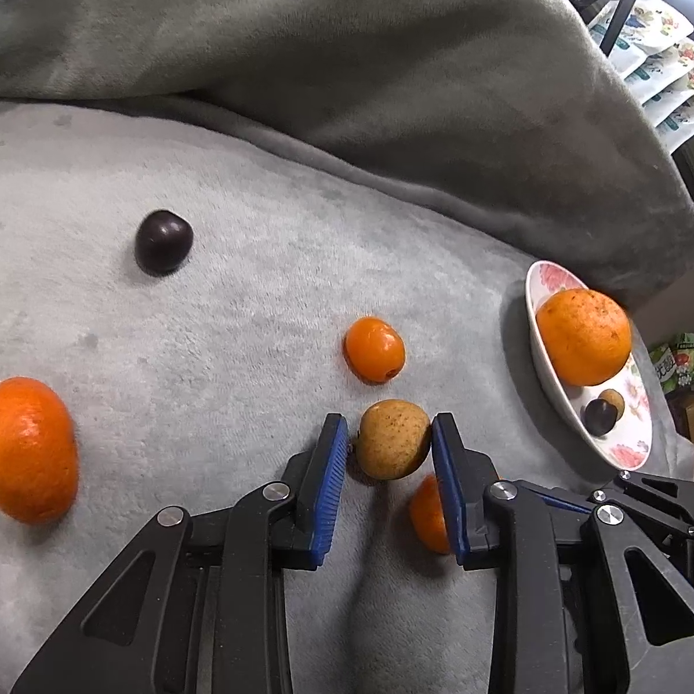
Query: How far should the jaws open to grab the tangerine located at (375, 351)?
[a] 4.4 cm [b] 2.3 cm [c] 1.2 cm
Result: b
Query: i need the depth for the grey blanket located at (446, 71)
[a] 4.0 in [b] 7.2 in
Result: b
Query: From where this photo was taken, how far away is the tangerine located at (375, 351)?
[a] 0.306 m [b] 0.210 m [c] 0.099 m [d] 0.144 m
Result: d
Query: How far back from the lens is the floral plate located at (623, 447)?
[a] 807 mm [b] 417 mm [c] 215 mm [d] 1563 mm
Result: c
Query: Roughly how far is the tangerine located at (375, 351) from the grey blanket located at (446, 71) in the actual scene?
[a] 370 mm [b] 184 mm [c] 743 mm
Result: b
